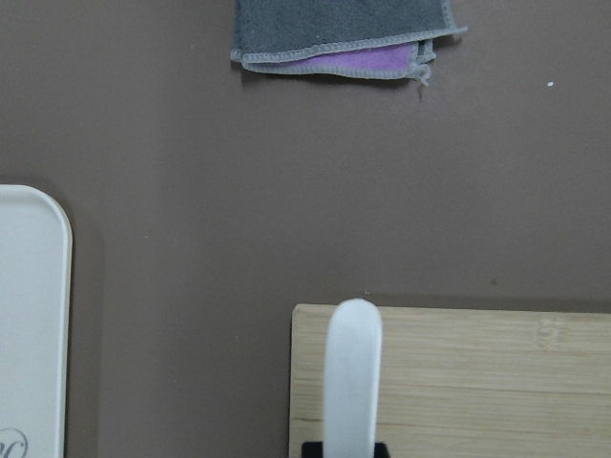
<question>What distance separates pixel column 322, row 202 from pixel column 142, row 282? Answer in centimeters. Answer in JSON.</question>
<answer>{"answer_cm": 12.6}</answer>
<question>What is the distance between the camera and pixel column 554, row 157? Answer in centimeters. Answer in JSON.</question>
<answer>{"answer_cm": 26.3}</answer>
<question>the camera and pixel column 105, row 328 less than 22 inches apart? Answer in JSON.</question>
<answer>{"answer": true}</answer>
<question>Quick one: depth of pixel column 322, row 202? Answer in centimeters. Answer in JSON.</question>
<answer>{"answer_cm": 27.5}</answer>
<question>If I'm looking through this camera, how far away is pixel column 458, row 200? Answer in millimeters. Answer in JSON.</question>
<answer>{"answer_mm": 268}</answer>
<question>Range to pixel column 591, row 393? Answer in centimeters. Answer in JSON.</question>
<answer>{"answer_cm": 24.0}</answer>
